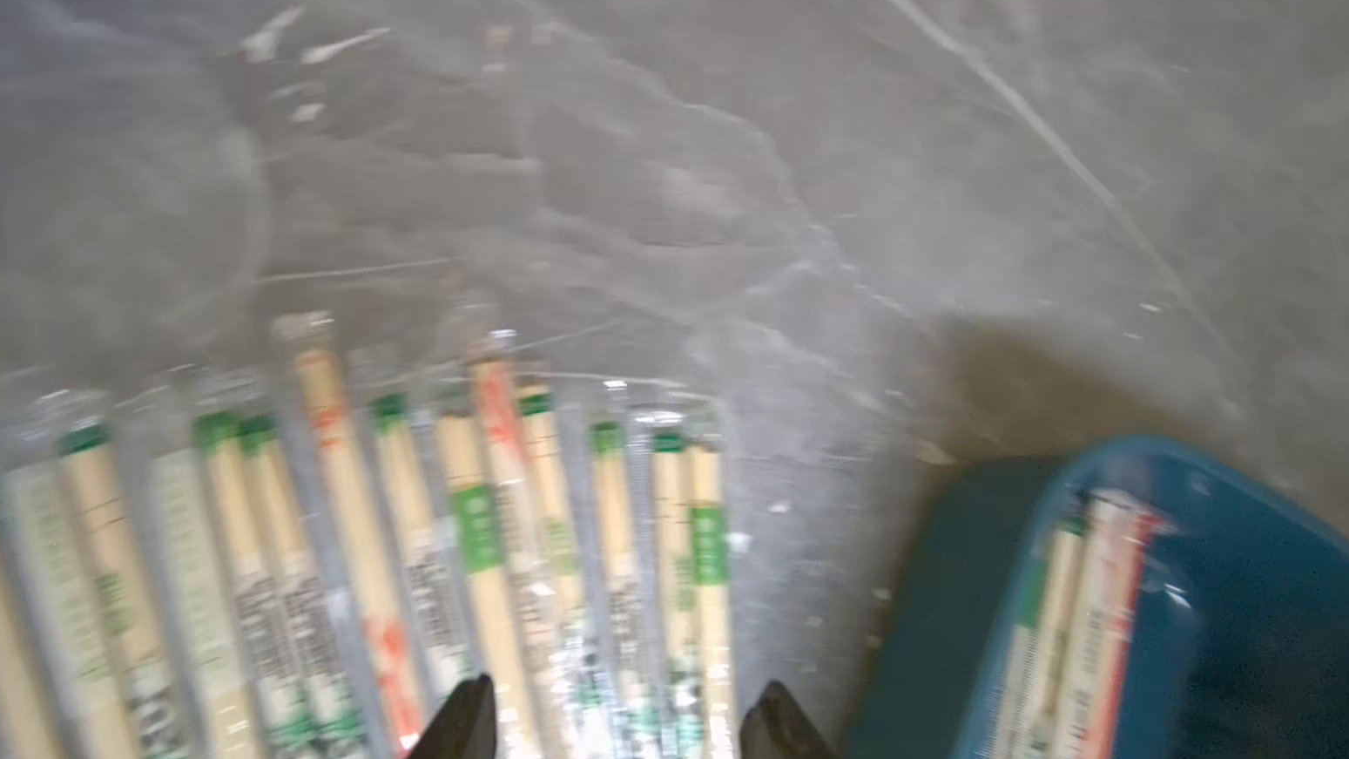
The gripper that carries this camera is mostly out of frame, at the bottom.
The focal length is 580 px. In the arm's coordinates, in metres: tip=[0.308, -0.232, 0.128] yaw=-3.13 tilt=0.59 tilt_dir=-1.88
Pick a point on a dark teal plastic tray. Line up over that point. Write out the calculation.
Dark teal plastic tray: at (1271, 684)
Where the gripper would land: (541, 570)
Offset right in the image ≈ 0.298 m
Offset up in the image ≈ -0.054 m
Image right, in the arm's axes = (cos(yaw), sin(yaw)) = (cos(-3.13), sin(-3.13)) = (-1.000, -0.012)
Image up, in the arm's axes = (-sin(yaw), cos(yaw)) = (0.012, -1.000)
Move = offset right × image right + offset up × image up = 0.298 × (-1.000, -0.012) + (-0.054) × (0.012, -1.000) = (-0.299, 0.050) m
New position = tip + move = (0.308, -0.232) + (-0.299, 0.050) = (0.009, -0.182) m
Distance to move = √((-0.299)² + 0.050²) = 0.303 m
Lined up to begin with (within 0.02 m)? 0.303 ≥ 0.02, so no
